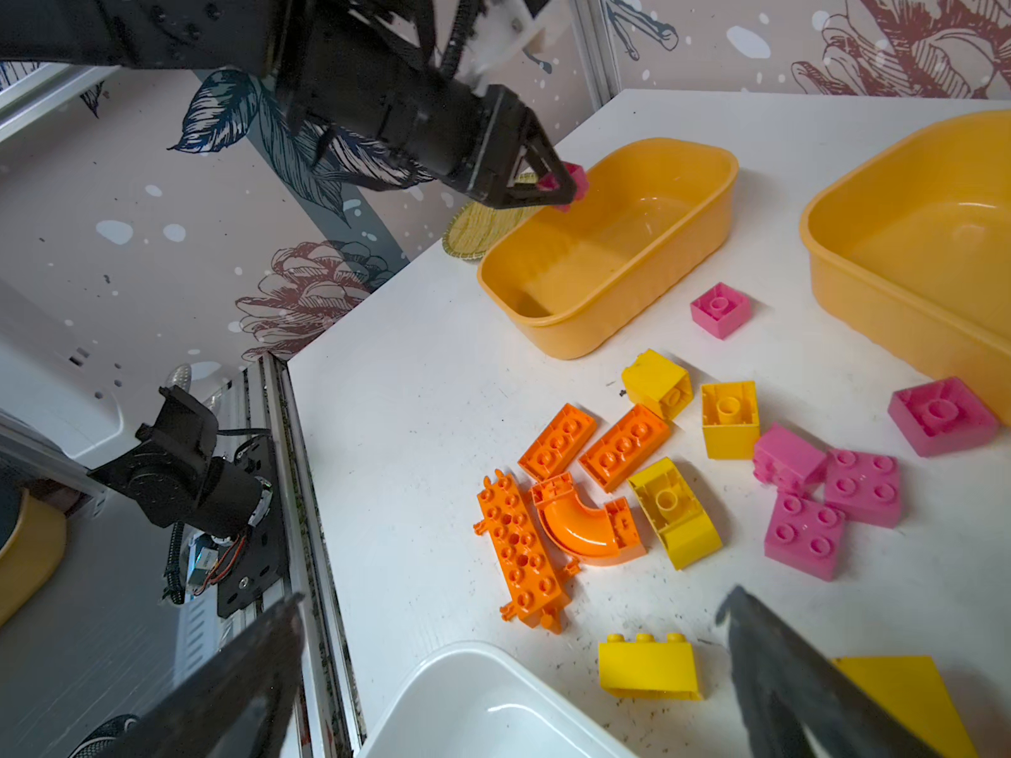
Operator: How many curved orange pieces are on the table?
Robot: Just one.
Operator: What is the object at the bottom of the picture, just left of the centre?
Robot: It is a white container with a rounded corner, only partly in view.
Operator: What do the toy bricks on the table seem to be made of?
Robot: They seem to be made of shiny plastic.
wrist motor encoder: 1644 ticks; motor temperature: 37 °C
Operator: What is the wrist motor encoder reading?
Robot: The wrist motor encoder reads 1644 ticks.
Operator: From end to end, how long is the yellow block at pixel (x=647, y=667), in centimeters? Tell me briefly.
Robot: It's 4.8 cm long.
